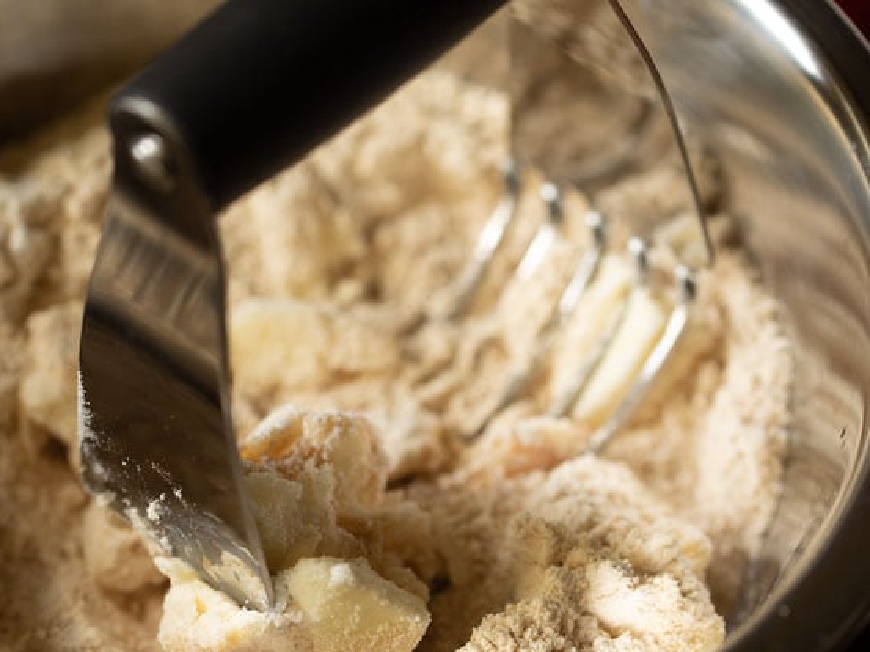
> Depth of the flour mixture at pixel 332,464 from the viewer in cm? Roughly is fine.
33
